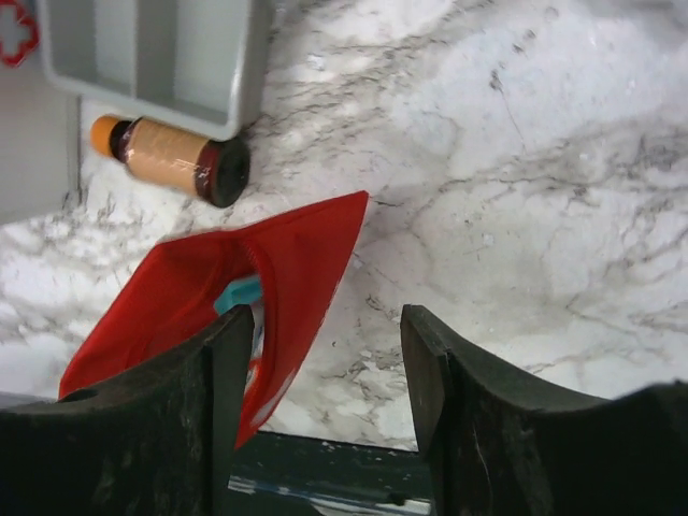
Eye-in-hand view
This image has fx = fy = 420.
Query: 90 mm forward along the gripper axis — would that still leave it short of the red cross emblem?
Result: yes
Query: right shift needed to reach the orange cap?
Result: no
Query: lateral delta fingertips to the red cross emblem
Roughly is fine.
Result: left 184 mm
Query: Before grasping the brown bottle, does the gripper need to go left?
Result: yes
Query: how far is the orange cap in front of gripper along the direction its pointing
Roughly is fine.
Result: 155 mm
